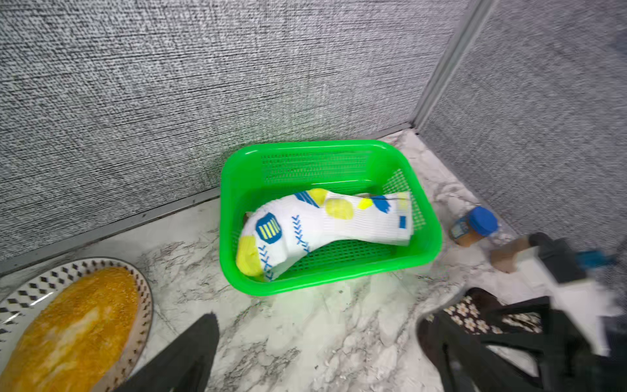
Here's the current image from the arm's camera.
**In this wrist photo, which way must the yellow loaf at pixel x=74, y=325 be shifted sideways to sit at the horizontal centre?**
right

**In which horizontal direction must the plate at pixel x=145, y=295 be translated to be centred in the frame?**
right

